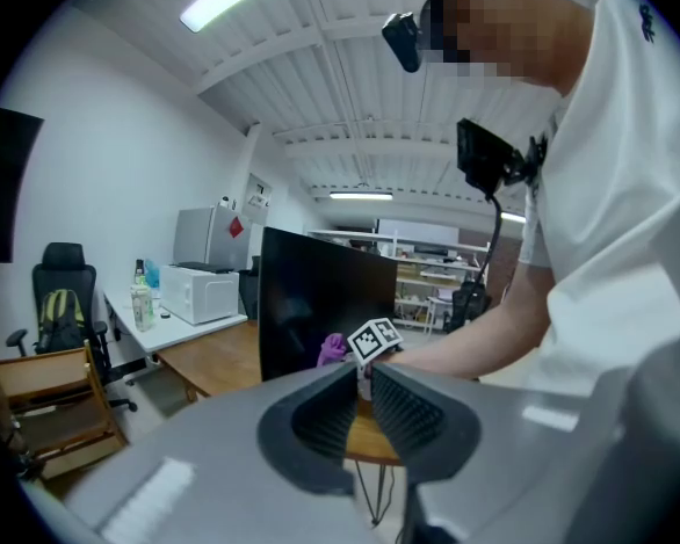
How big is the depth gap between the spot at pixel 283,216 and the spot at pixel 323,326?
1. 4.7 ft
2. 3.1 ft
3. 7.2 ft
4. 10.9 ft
3
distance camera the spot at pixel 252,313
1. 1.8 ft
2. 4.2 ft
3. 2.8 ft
2
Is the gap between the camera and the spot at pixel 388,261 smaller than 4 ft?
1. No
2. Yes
2
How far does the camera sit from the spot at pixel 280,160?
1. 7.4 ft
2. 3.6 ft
1
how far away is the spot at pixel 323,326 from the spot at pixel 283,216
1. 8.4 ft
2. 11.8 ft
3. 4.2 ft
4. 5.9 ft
1
